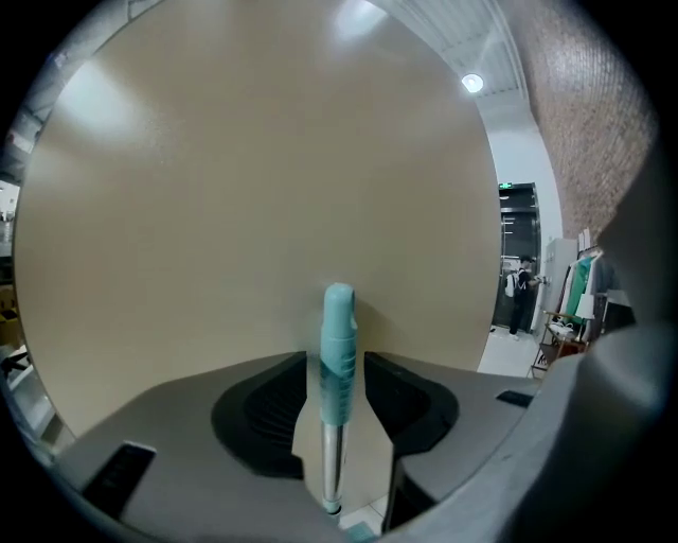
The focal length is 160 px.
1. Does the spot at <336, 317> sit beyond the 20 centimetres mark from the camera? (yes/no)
no
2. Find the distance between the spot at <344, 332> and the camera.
8.9 centimetres
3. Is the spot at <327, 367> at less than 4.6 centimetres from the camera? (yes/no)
no
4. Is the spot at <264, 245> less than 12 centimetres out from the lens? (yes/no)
yes
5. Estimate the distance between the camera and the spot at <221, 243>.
8.0 centimetres
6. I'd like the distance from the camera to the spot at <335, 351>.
8.9 centimetres
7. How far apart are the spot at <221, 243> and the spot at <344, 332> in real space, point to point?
8.9 centimetres
